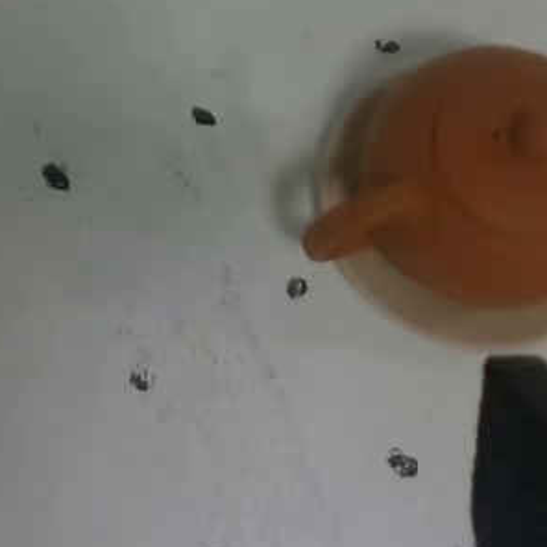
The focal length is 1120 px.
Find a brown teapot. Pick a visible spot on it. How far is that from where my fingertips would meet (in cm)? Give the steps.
Where the fingertips would meet: pixel (222, 392), depth ≈ 12.4 cm
Brown teapot: pixel (496, 196), depth ≈ 34.5 cm
Forward = object depth - fingertip depth = 34.5 - 12.4 = 22.1 cm
Right of the fingertips ≈ 9.0 cm
Down from the fingertips ≈ -0.6 cm
Straight-line distance = sqrt(forward^2 + right^2 + down^2) = sqrt(22.1^2 + 9.0^2 + (-0.6)^2) = 23.9 cm
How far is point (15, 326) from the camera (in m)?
0.387
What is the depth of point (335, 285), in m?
0.402
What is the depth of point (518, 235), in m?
0.344
